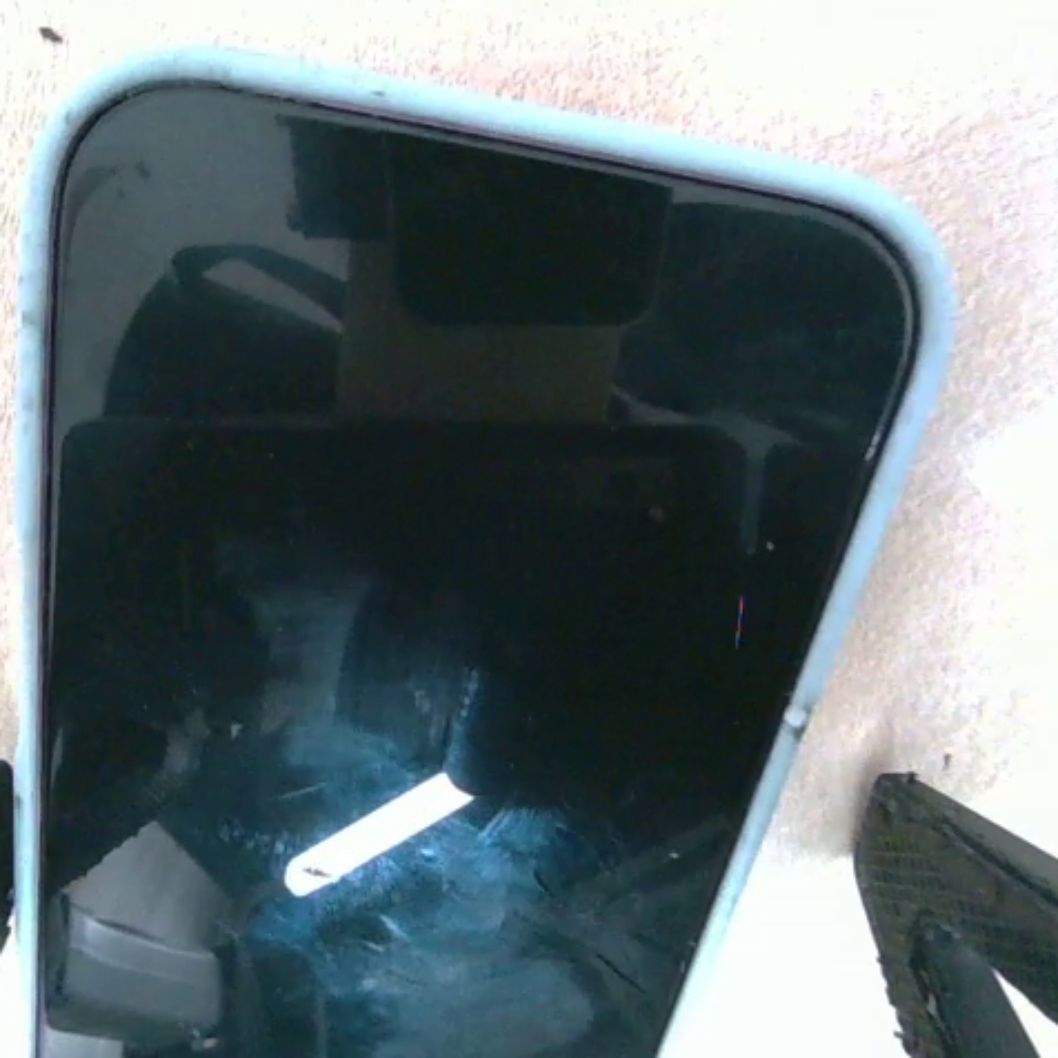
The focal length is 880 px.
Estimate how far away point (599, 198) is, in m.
0.069
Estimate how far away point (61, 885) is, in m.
0.093
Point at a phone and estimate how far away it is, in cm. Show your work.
Pixel: (470, 434)
Opposite edges: (25, 551), (865, 569)
Apparent size = sqrt((865 - 25)**2 + (569 - 551)**2) = 840 px
True size ~ 7.7 cm
Distance from the camera = focal length * true size / apparent size = 880 * 7.7 / 840 = 8.1 cm
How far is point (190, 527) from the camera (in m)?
0.079
